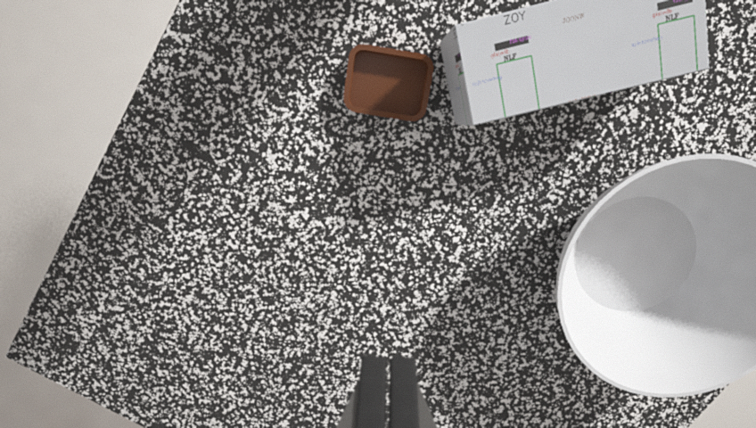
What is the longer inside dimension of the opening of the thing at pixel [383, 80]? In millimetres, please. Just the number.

63

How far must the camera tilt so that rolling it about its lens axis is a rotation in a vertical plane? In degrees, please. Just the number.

77

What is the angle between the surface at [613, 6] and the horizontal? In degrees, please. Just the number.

0

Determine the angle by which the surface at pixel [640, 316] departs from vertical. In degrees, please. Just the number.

40

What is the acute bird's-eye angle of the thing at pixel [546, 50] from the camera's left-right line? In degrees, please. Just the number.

13

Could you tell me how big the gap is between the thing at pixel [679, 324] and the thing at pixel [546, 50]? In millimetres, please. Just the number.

59

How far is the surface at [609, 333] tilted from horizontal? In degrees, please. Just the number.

54

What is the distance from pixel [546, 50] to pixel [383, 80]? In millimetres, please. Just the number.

134

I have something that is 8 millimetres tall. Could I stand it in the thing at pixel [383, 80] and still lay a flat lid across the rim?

Yes.

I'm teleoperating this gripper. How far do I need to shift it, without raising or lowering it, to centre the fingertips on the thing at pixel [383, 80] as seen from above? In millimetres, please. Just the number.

86

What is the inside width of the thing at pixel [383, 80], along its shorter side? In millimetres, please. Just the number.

47

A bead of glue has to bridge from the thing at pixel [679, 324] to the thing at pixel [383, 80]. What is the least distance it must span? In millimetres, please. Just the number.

154

